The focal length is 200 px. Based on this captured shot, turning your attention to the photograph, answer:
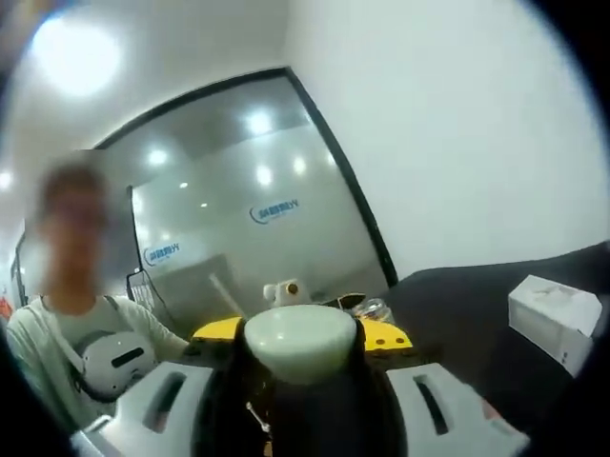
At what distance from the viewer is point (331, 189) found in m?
1.035

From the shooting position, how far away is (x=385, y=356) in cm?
5.8

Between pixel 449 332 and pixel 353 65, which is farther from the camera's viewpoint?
pixel 353 65

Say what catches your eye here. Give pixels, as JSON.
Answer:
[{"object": "pale shirt", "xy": [67, 333]}, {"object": "frosted glass wall", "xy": [248, 219]}, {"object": "black table", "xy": [477, 305]}]

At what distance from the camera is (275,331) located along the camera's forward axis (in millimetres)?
77

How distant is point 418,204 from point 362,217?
1.263 ft

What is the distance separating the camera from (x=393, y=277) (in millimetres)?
973

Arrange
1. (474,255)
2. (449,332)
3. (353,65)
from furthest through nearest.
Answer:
1. (353,65)
2. (474,255)
3. (449,332)

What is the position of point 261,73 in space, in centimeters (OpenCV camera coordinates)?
(-30.2, -113.0, 113.2)

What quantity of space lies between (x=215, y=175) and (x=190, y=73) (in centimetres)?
81.4

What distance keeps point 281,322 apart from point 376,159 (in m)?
0.878

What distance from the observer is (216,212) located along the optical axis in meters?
0.933

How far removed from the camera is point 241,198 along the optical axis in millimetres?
963

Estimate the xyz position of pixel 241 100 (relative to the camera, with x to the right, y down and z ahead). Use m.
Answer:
(-0.398, -0.829, 1.074)

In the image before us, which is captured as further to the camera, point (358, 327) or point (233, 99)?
point (233, 99)

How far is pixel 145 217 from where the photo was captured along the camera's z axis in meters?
0.863

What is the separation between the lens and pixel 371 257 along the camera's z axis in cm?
100.4

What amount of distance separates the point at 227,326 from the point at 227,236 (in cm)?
90.4
